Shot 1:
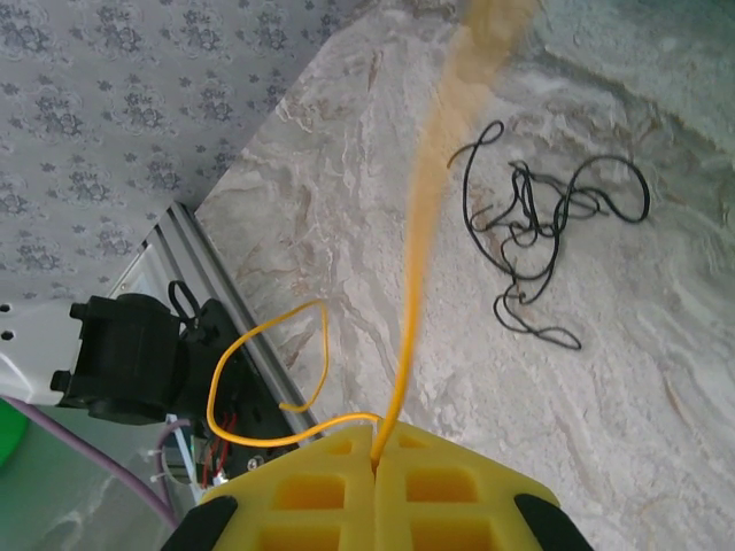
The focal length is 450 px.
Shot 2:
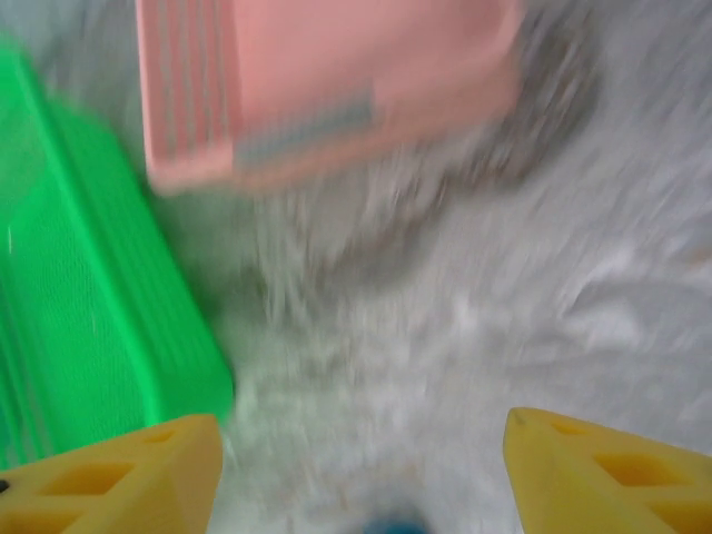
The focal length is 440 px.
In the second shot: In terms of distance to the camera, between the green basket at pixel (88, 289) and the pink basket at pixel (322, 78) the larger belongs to the green basket.
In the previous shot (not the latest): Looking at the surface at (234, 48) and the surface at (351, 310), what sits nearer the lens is the surface at (351, 310).
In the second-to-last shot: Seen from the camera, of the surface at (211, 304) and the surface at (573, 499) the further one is the surface at (211, 304).
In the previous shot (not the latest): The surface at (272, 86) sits 60 cm from the camera.
